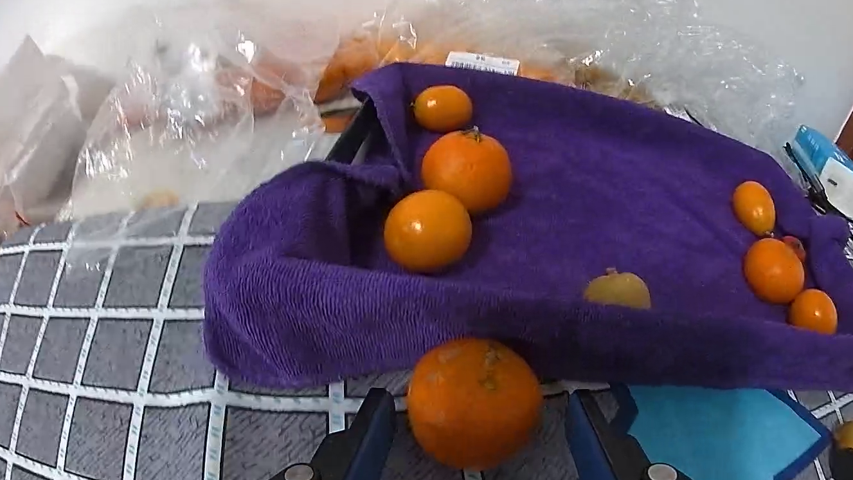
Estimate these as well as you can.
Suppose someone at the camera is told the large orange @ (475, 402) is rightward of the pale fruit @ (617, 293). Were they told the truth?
No.

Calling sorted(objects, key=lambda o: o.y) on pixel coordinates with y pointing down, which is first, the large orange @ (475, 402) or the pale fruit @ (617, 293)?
The pale fruit.

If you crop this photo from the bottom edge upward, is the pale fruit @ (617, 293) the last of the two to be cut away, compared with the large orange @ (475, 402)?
Yes.

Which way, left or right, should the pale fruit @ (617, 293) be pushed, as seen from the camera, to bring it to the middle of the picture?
Left.

